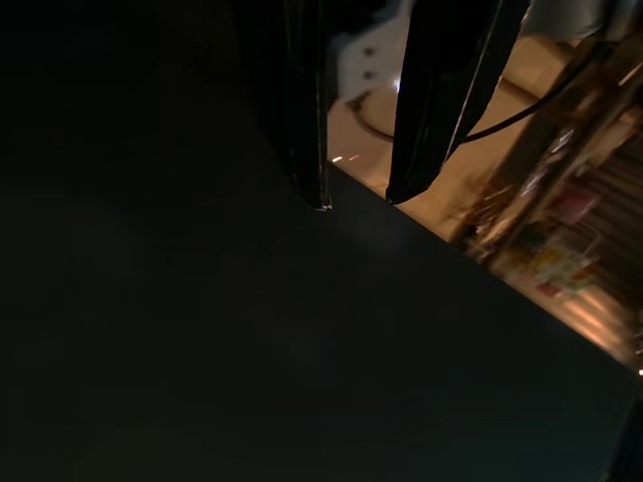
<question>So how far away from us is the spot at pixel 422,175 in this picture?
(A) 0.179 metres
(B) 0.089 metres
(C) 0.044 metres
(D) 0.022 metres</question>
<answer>B</answer>
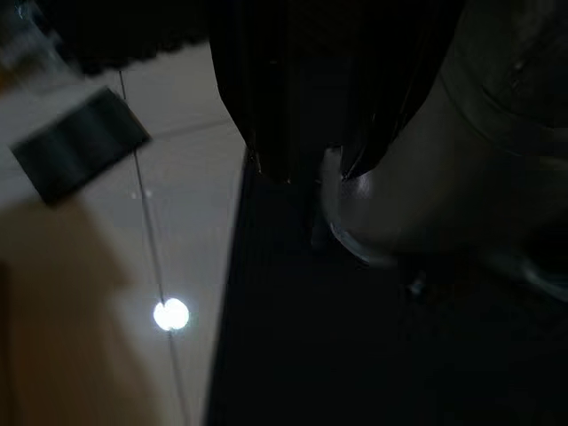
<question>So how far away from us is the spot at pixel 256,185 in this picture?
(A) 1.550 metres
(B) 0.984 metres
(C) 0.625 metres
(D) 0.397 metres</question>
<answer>C</answer>
